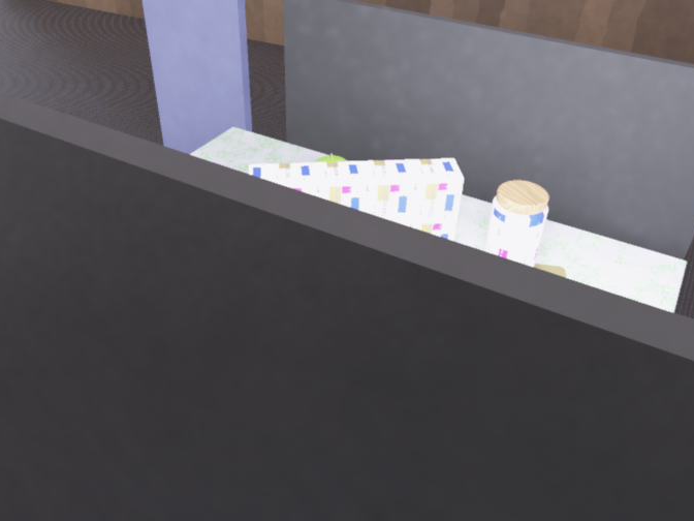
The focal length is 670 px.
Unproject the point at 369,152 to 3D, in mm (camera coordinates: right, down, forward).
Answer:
(50, -245, 1514)

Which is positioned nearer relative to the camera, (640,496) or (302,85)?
(640,496)

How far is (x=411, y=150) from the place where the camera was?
4.776ft

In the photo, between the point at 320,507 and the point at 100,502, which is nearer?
the point at 320,507

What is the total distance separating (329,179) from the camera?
0.88 metres

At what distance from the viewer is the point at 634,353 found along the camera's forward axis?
21.1 centimetres

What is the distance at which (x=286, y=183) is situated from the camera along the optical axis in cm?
87.0

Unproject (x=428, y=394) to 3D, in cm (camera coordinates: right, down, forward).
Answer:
(3.3, 5.4, 26.9)

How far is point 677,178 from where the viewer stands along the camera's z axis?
3.977 ft

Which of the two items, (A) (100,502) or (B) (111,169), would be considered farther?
(A) (100,502)

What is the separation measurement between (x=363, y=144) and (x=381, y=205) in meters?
0.63

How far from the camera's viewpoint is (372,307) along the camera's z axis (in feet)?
0.85

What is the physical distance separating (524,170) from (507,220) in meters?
0.48

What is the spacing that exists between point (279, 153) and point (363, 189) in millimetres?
450

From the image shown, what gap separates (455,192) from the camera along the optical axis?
0.91 m

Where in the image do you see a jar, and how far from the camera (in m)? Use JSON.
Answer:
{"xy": [517, 221], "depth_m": 0.898}

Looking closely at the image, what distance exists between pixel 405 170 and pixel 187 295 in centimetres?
62.6

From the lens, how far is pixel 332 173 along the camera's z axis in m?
0.89
